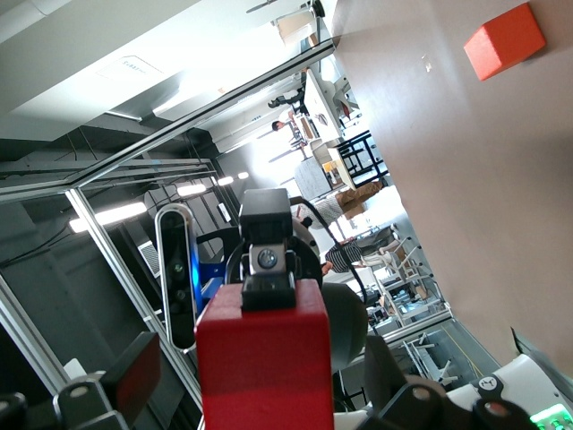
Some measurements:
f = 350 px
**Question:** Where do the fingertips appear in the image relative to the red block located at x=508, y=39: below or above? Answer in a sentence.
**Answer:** In the image, the fingertips are below the red block located at x=508, y=39.

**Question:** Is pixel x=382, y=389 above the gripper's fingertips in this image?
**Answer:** No.

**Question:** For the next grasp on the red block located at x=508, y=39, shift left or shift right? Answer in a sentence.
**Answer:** Relative to my fingers, the red block located at x=508, y=39 is on my right.

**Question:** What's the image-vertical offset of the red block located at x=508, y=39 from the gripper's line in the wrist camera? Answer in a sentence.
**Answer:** According to the wrist camera, the red block located at x=508, y=39 sits relative to the claw's center line at 22.0 cm up.

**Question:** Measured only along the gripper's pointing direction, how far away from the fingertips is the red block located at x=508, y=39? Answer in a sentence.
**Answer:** The approach depth from the fingertips to the red block located at x=508, y=39 is about 21.8 cm.

